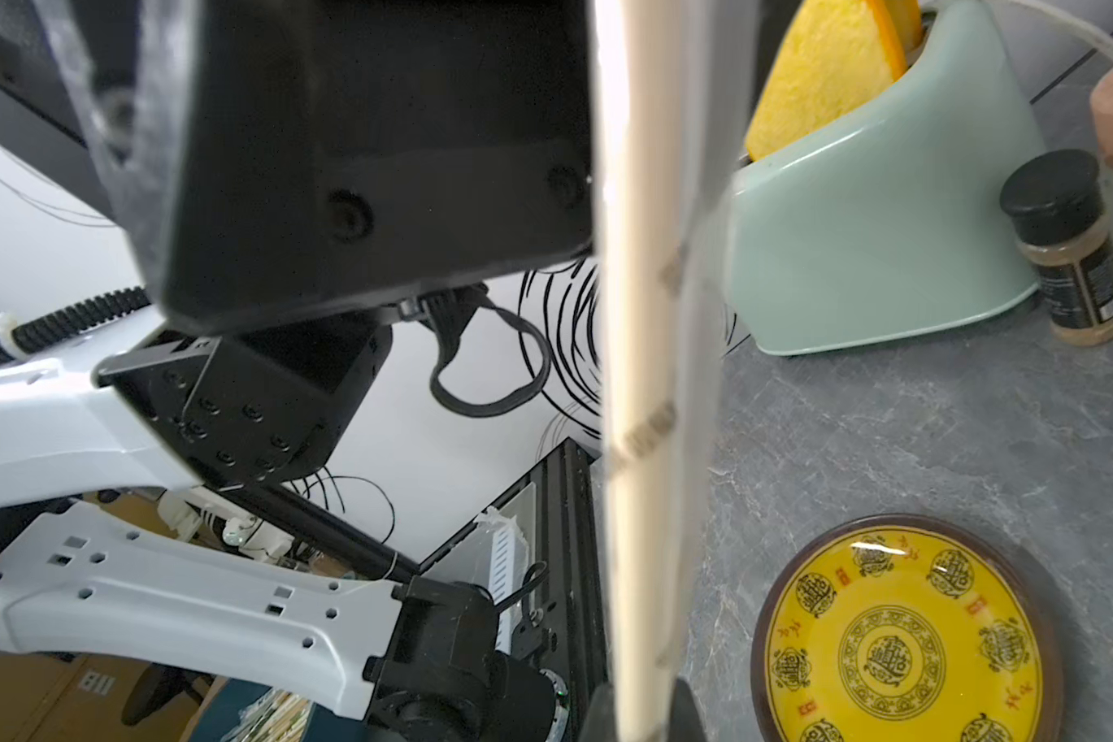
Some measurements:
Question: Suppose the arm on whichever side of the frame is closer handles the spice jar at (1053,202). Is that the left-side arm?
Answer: No.

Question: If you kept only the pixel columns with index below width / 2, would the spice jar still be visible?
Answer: No.

